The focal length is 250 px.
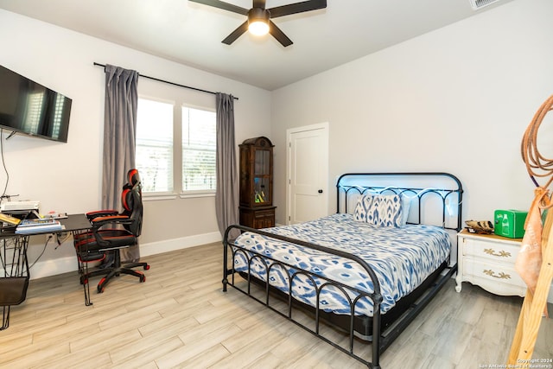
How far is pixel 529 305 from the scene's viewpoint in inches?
43.4

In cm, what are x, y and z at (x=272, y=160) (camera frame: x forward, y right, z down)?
(507, -8, -49)

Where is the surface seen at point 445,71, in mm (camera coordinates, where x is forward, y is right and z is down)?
(3068, 2057, -1378)

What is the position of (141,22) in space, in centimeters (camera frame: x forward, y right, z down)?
(299, -161, -192)

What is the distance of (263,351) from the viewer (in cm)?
178

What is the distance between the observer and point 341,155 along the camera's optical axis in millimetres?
4168

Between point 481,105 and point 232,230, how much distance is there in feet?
13.4

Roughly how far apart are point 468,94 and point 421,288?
2.27 metres

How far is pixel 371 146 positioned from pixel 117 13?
361 centimetres

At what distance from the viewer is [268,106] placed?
5.43m

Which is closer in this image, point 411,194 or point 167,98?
point 411,194

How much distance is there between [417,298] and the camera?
2.27m

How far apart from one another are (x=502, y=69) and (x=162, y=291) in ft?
14.2

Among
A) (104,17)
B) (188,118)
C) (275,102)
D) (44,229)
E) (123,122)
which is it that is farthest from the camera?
(275,102)

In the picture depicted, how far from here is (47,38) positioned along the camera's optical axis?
3025 mm

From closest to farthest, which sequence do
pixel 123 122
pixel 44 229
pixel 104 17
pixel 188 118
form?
pixel 44 229, pixel 104 17, pixel 123 122, pixel 188 118

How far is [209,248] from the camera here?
13.8 feet

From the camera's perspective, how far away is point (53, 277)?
9.94ft

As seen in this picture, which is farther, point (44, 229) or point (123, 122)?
point (123, 122)

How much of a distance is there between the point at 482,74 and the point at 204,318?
12.6 ft

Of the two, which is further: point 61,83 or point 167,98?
point 167,98

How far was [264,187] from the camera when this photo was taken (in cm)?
492

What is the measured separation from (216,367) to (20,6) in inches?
160
